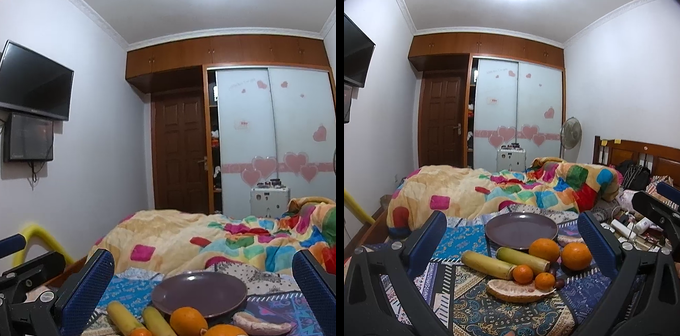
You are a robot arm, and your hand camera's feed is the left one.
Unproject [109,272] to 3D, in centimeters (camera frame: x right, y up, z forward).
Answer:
(-3.4, -5.5, 10.3)

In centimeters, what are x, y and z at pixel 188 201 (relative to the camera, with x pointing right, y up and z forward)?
(27.8, -45.8, 286.7)

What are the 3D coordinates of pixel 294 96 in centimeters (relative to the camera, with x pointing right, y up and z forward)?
(133.1, 83.0, 192.0)

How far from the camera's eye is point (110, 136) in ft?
7.352

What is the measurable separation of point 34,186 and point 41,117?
459mm

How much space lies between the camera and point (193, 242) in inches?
30.17

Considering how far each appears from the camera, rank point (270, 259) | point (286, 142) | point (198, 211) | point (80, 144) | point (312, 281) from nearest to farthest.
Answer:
point (312, 281) < point (270, 259) < point (80, 144) < point (286, 142) < point (198, 211)

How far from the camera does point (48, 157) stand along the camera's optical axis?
1.294 meters

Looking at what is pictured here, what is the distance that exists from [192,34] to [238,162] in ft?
5.511

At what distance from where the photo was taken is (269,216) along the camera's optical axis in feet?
5.434

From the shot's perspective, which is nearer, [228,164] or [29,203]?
[29,203]

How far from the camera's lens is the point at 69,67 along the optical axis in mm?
1551

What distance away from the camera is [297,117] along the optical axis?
1.911 metres

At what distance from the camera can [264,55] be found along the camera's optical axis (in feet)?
6.564

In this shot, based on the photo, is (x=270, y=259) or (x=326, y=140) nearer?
(x=270, y=259)

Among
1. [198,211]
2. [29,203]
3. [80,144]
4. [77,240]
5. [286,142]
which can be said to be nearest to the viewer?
[29,203]

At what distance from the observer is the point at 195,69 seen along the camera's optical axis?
2.323m

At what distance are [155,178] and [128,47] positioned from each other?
75.74 inches

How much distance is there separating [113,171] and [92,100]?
2.593ft

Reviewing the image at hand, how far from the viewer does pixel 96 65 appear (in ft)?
6.344

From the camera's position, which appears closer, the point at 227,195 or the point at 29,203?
the point at 29,203

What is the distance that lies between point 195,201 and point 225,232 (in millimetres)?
1894

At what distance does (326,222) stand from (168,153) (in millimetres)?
2474
